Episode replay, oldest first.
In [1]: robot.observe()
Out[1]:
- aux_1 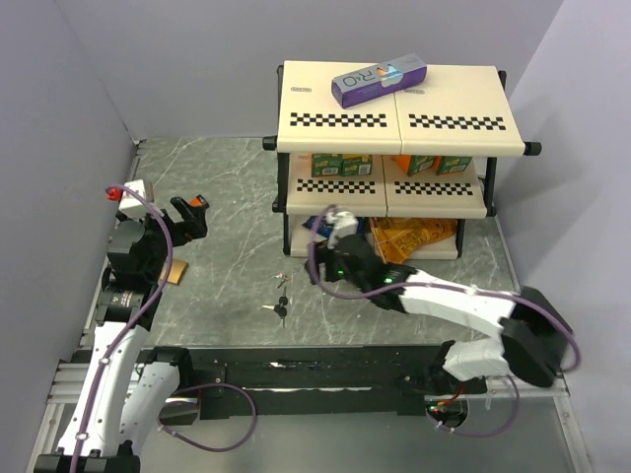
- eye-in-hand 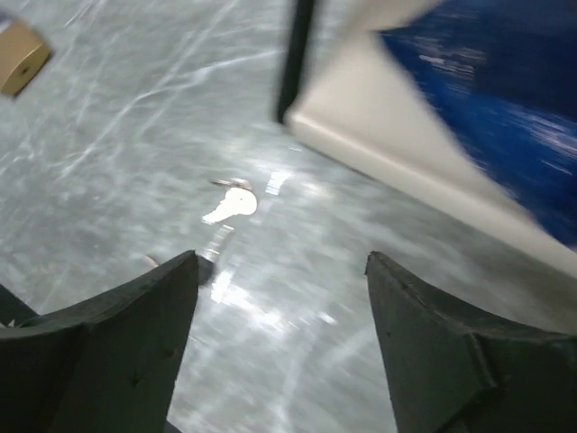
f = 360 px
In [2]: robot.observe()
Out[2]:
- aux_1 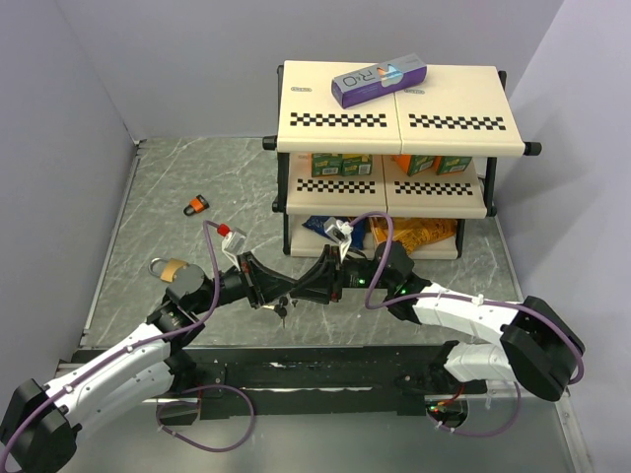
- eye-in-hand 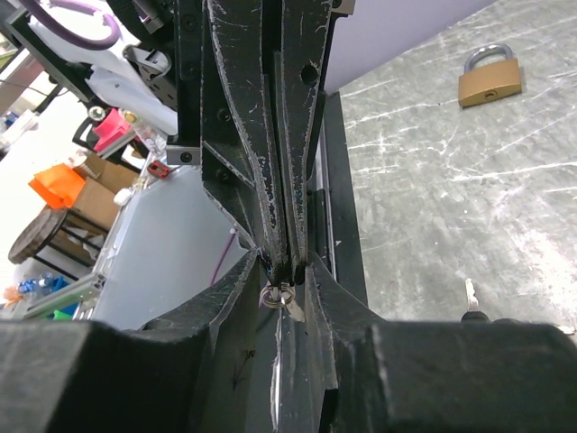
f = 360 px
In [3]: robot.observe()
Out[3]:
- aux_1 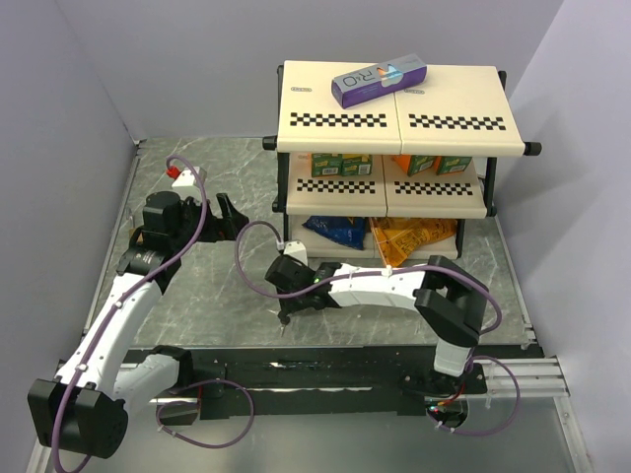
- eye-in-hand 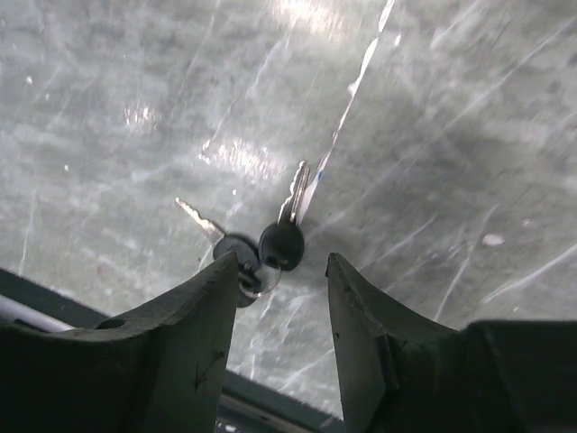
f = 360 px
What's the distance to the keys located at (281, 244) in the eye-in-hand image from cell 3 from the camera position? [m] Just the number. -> 0.169
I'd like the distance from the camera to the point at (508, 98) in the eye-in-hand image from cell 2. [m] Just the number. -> 0.410
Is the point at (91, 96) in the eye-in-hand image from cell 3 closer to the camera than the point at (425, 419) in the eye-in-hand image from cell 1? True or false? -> False.
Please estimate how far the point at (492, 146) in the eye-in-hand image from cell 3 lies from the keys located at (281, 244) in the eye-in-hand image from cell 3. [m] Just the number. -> 0.101
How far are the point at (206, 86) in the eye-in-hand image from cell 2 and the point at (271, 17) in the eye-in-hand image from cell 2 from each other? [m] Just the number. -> 0.039
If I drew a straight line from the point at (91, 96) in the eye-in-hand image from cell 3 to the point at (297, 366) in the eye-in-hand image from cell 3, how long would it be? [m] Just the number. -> 0.178
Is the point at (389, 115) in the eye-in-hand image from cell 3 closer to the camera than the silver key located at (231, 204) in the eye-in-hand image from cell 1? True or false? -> True.
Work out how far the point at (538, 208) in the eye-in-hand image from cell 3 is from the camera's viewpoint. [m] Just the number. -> 0.153
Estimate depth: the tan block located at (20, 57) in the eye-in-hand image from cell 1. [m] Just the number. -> 0.348
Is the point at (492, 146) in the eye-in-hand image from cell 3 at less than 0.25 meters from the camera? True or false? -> True.
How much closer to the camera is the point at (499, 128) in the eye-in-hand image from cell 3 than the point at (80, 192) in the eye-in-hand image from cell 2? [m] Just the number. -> 1.964
